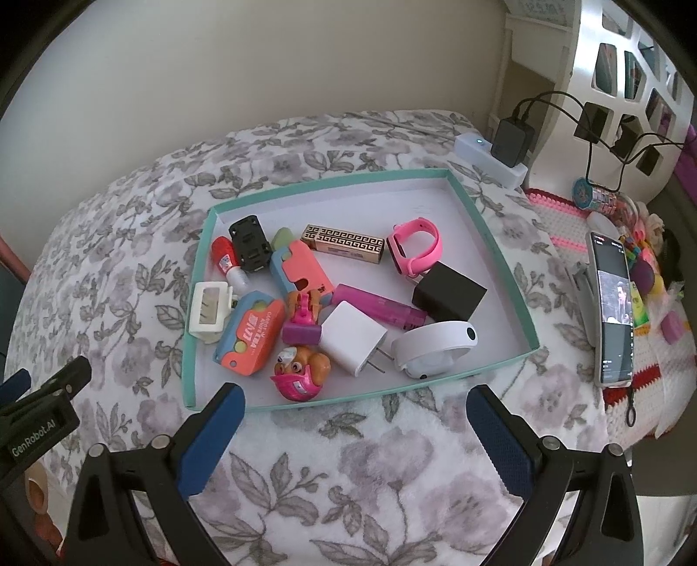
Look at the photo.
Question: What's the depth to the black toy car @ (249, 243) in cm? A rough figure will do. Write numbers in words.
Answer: Twenty-five centimetres

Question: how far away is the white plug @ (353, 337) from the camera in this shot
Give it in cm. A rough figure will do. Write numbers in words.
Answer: Nineteen centimetres

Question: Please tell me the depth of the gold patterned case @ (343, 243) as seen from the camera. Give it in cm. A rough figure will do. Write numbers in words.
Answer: Twenty-five centimetres

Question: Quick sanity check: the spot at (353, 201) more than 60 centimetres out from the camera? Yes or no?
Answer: No

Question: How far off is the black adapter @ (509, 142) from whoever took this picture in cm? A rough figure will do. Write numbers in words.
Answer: Twenty-six centimetres

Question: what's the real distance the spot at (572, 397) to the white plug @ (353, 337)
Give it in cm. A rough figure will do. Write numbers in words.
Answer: Twenty-two centimetres

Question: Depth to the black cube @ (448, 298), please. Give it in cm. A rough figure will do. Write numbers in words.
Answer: Twenty centimetres

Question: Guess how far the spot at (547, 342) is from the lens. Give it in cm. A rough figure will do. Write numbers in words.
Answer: Twenty-one centimetres

